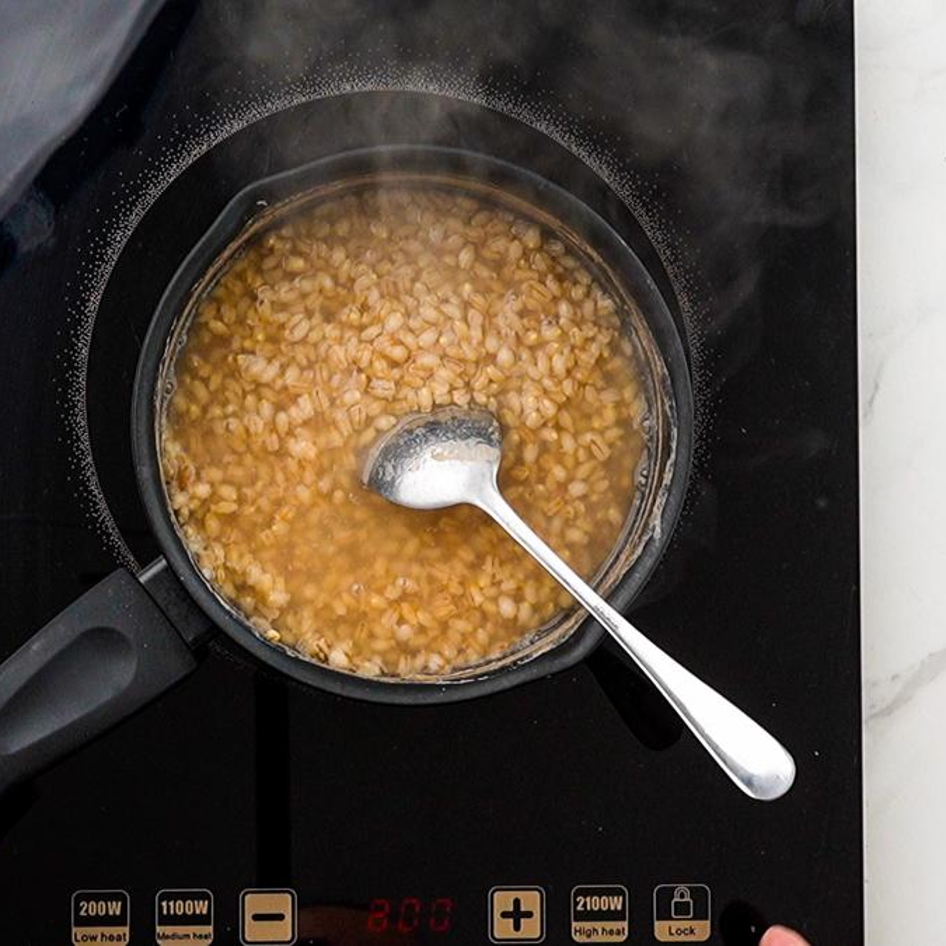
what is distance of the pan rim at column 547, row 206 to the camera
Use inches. 27.8 inches
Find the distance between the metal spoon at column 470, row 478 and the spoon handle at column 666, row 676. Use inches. 3.3 inches
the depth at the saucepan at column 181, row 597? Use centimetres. 66.4 centimetres
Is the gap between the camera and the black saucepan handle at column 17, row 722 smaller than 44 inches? Yes
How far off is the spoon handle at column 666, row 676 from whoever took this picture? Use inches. 26.0 inches
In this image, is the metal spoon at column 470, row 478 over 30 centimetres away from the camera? Yes
